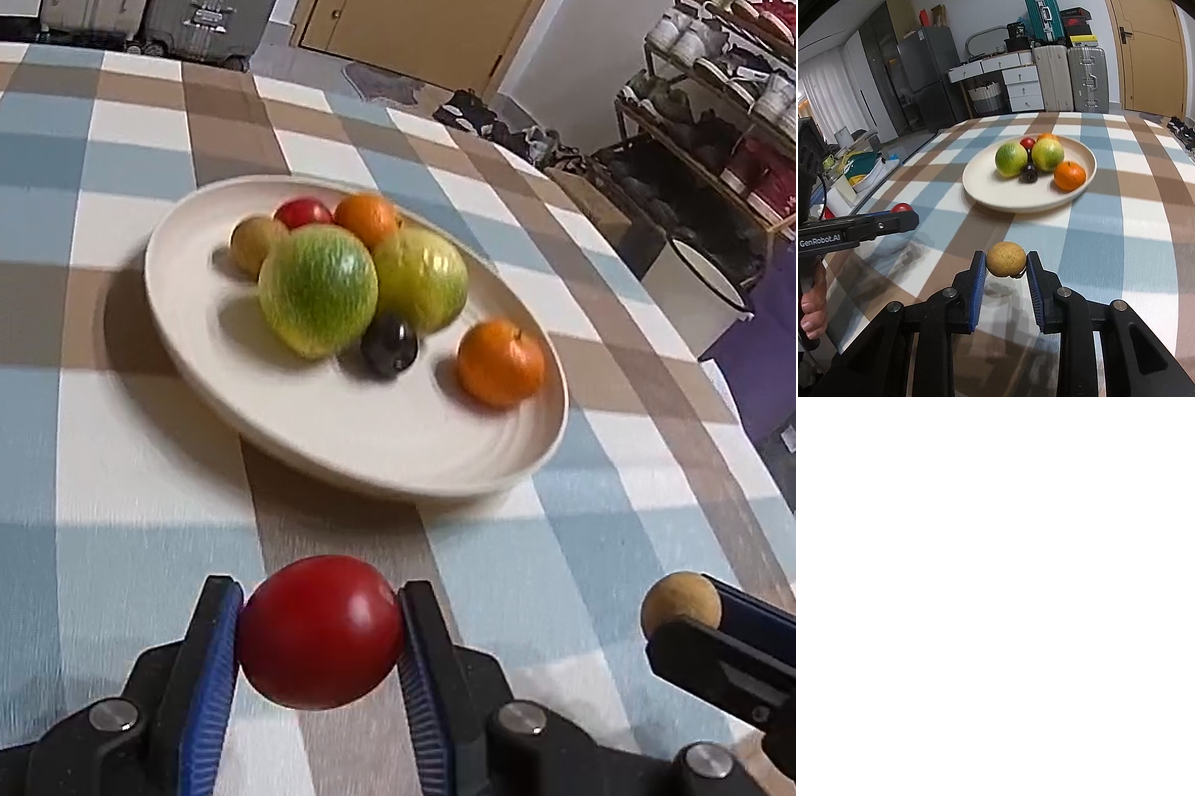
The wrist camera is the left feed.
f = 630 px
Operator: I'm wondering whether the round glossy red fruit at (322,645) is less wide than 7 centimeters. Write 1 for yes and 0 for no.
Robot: 1
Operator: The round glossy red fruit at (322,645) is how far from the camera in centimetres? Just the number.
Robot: 10.5
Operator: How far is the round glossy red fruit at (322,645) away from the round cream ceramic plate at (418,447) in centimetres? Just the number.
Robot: 15.7
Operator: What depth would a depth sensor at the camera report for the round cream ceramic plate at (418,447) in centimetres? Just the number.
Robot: 25.3
